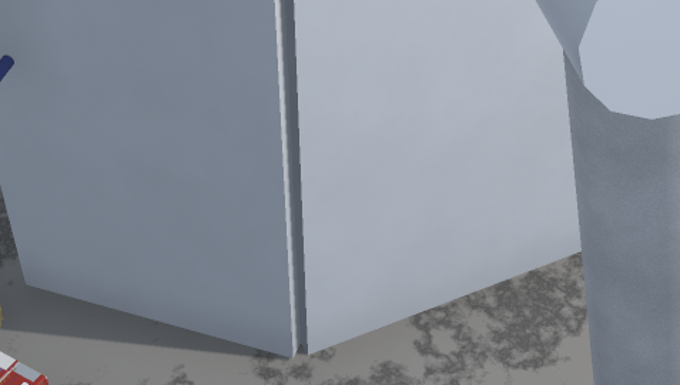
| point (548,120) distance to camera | 91.8 centimeters |
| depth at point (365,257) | 92.7 centimeters |
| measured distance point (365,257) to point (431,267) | 6.0 centimeters |
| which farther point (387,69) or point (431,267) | point (431,267) |
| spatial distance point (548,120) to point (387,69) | 14.5 centimeters |
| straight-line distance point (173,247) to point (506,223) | 22.6 centimeters |
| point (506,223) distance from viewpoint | 97.1 centimeters |
